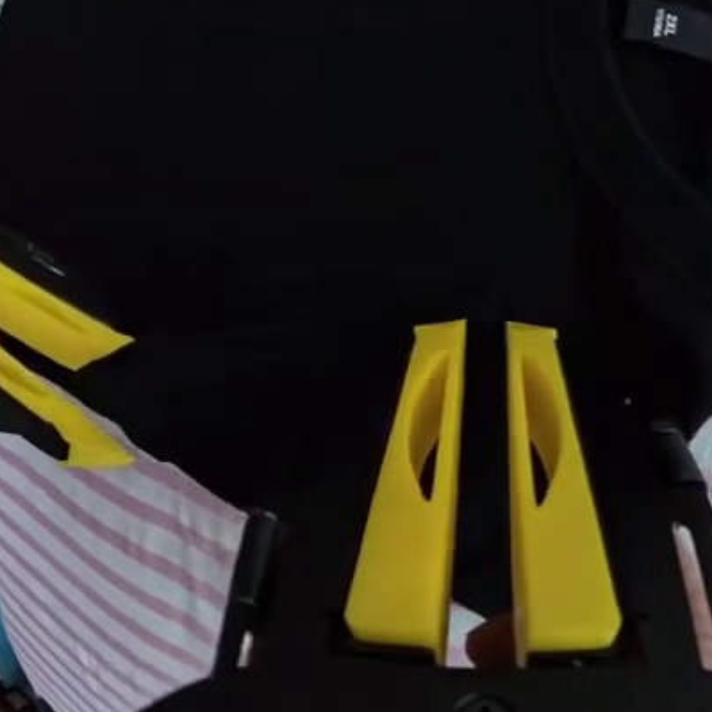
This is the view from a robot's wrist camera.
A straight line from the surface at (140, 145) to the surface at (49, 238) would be 11.5 cm long.
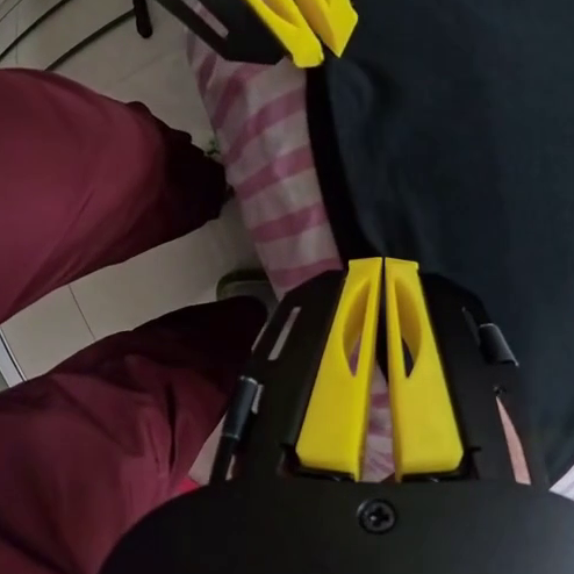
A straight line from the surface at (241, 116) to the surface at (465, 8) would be 16.8 cm long.
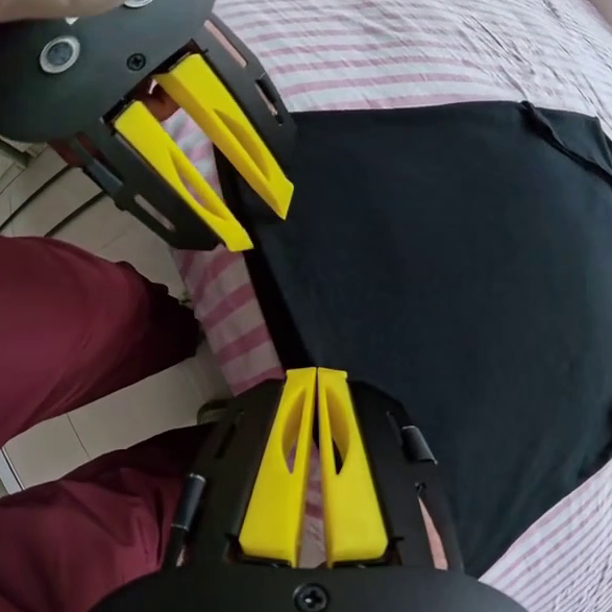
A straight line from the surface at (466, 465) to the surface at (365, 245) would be 22.0 cm long.
